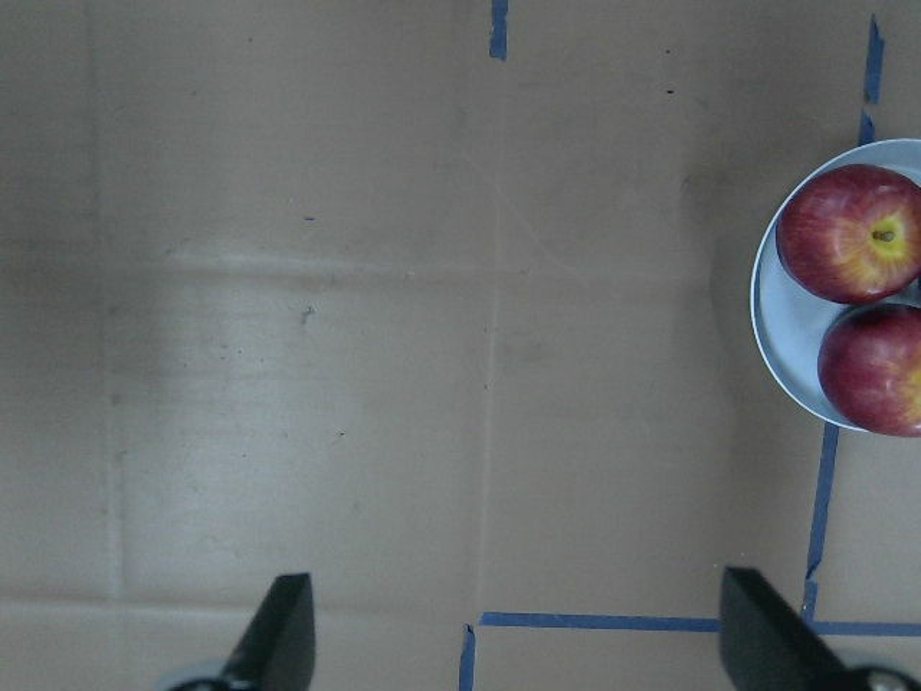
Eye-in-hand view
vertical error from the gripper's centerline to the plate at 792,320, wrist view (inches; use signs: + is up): 1.9
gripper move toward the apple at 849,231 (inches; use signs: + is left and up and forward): -7.7, 3.9, 8.4
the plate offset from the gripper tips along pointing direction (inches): 10.9
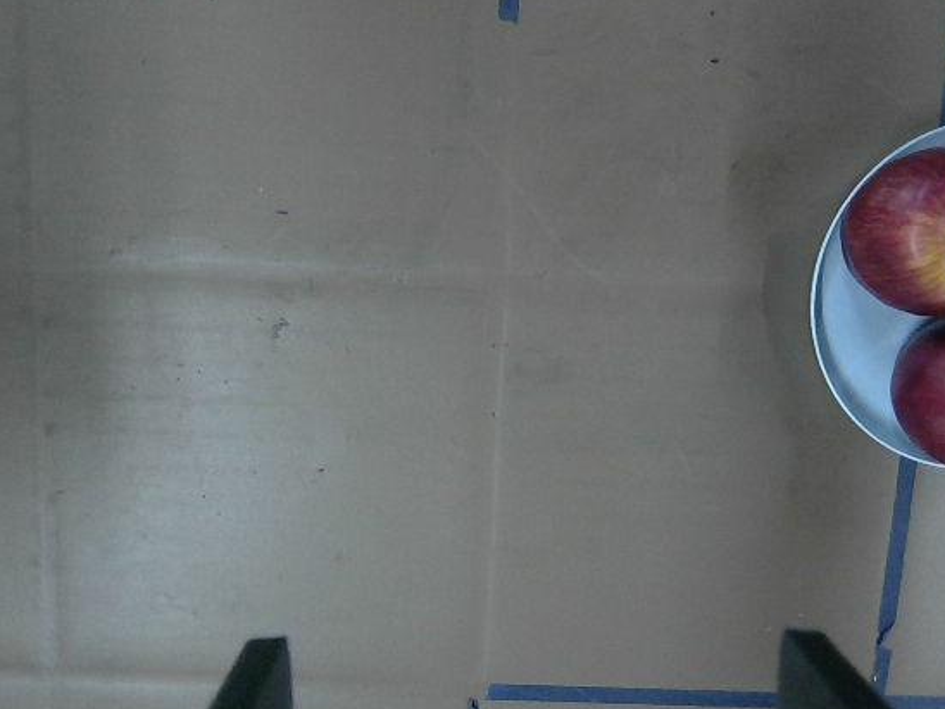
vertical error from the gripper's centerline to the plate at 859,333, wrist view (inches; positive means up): 1.9
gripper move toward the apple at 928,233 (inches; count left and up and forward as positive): -7.6, 3.8, 8.4
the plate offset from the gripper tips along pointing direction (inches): 10.9
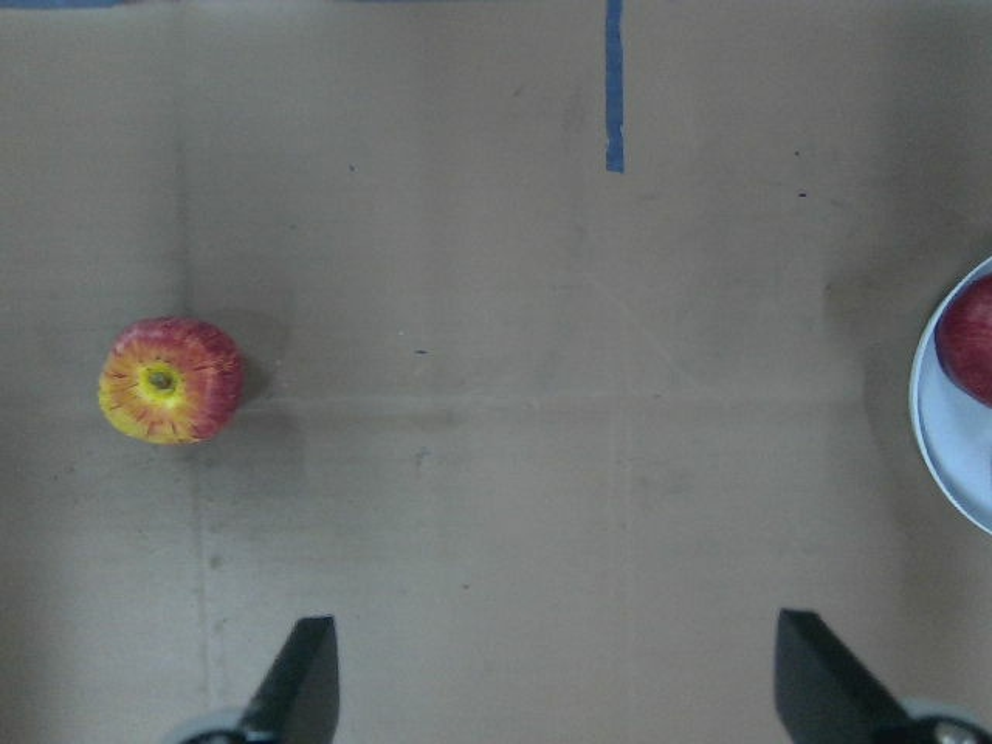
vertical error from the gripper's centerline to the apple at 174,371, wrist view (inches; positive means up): 1.5
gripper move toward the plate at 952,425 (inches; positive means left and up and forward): -9.8, 0.1, 10.2
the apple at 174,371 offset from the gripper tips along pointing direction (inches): 7.9
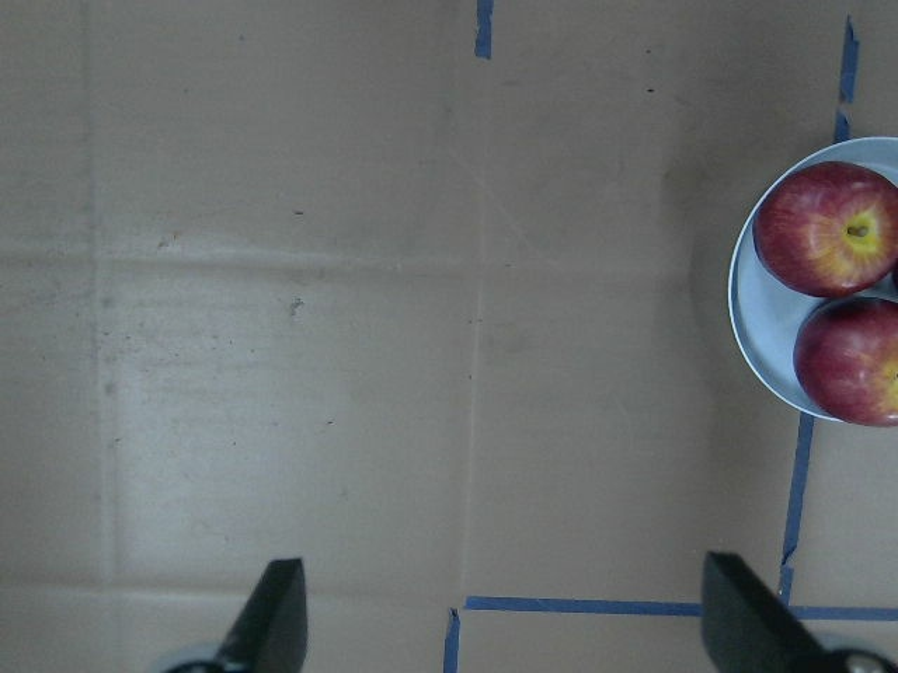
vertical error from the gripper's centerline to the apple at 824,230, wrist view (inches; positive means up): 3.8
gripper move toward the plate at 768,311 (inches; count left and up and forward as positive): -7.6, 1.9, 10.9
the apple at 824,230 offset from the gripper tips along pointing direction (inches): 8.4
